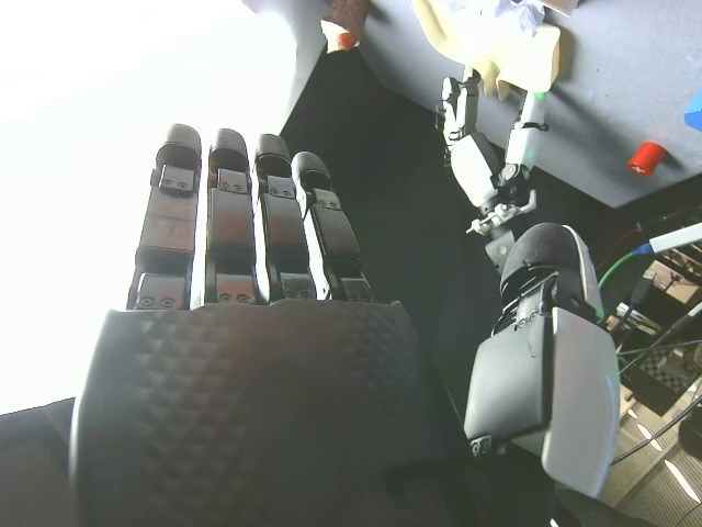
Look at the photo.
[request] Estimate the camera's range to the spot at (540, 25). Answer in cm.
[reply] 37.7 cm
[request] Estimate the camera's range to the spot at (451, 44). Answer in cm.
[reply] 52.0 cm
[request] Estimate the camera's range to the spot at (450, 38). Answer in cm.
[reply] 51.6 cm
